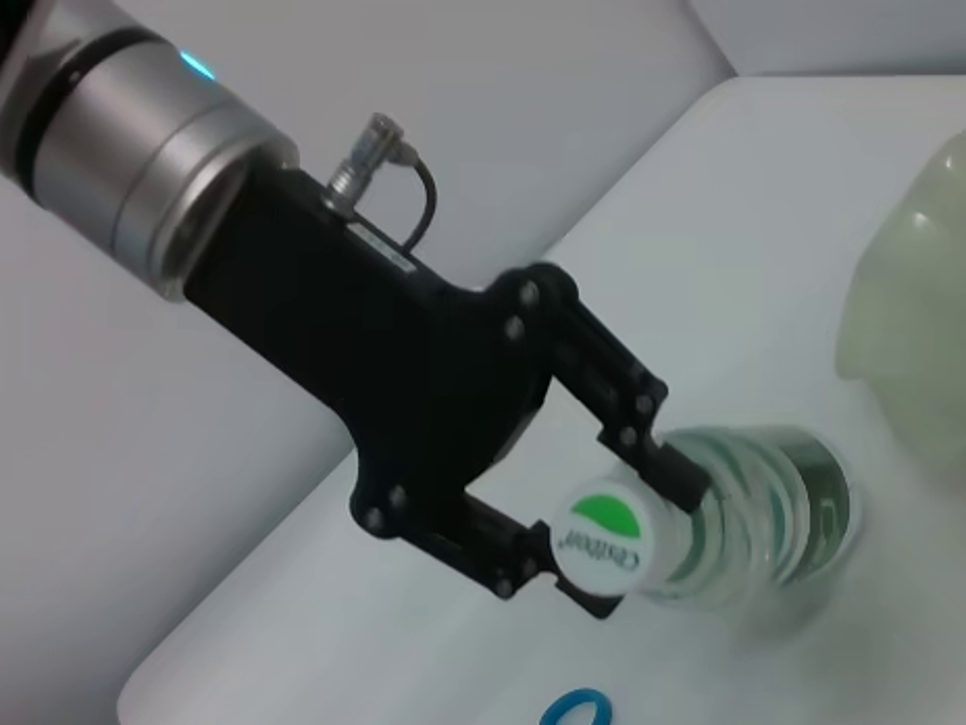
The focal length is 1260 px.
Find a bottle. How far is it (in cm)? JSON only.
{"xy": [779, 515], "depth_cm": 41.4}
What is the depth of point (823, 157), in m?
0.720
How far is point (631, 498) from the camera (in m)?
0.352
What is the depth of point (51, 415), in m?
0.786
